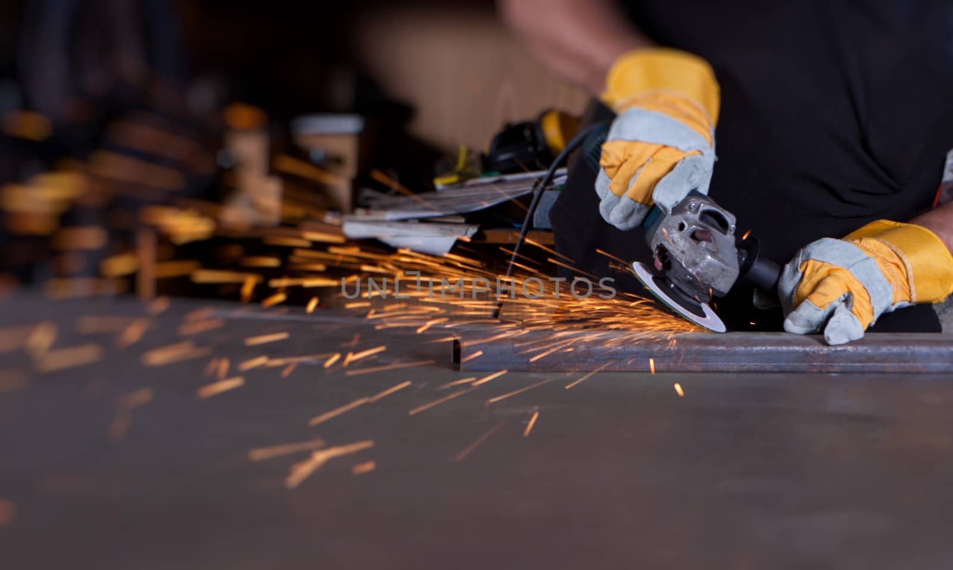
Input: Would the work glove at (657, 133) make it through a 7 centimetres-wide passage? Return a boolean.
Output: false
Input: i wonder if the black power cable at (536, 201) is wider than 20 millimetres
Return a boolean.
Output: false
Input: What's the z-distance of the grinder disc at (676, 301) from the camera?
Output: approximately 105.9 centimetres
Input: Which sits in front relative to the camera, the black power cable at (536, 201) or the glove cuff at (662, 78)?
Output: the glove cuff
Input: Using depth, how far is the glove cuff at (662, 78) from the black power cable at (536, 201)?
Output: approximately 26.2 centimetres
